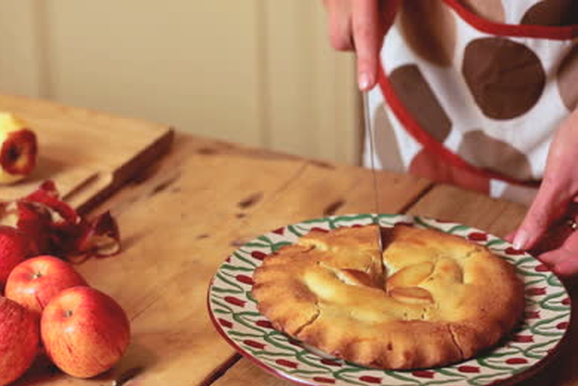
To grasp the red apple at x=85, y=331, what opening width is needed?
(A) 0.03 m (B) 0.07 m

B

Measure the baked pie crust for me, longest side.
(A) 0.14 m (B) 0.21 m (C) 0.33 m

B

Distance, the kitchen knife at x=372, y=167 to the apple peel at x=49, y=223?
(A) 0.30 m (B) 0.56 m

A

What's the distance from my viewpoint to the apple peel at x=49, y=223?
(A) 1.42 m (B) 0.75 m

A

Range to the red apple at x=85, y=331?
(A) 0.30 m (B) 0.61 m (C) 1.21 m (D) 0.15 m

C

Distance from the baked pie crust at x=392, y=294 to the red apple at x=85, y=331?
(A) 0.13 m (B) 0.25 m

B

